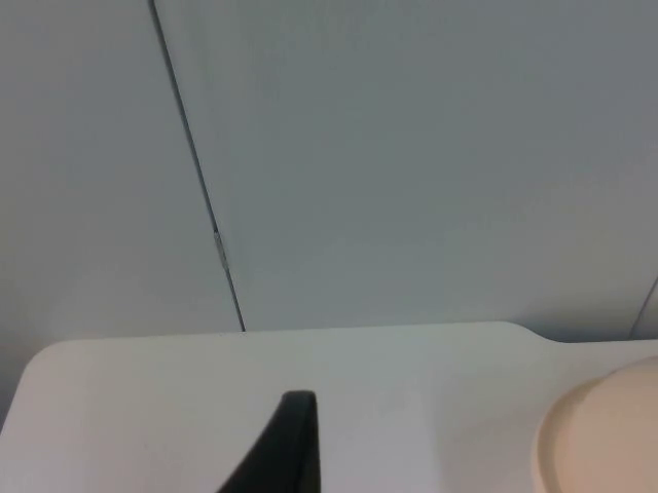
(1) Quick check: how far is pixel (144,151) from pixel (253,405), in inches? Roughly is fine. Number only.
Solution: 10
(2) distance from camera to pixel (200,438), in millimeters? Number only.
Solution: 562
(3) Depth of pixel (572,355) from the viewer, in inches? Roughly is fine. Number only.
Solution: 24
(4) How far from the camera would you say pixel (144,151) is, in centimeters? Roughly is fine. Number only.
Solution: 46
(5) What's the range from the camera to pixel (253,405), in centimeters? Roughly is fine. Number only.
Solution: 58
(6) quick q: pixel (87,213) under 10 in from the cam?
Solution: No.
